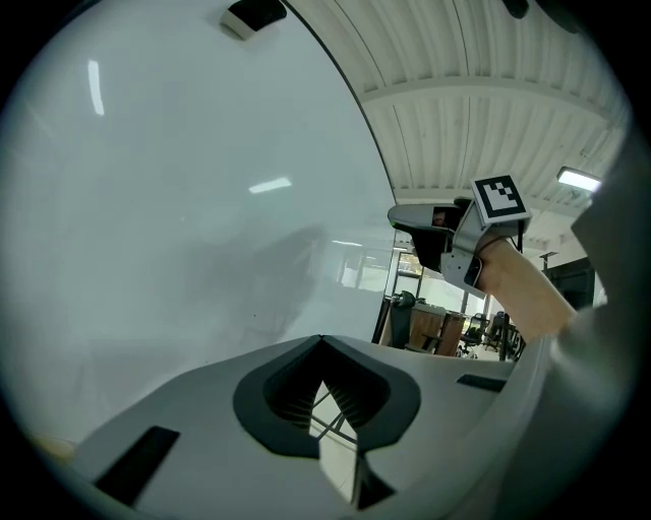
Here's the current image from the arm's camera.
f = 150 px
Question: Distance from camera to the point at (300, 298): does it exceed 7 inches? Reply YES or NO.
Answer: YES

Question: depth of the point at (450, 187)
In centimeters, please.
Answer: 199 centimeters

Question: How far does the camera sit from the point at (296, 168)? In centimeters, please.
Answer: 20 centimeters

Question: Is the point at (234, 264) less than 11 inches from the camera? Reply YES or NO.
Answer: YES

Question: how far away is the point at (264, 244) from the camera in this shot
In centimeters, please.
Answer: 18 centimeters

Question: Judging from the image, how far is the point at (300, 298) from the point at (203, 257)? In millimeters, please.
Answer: 164 millimeters

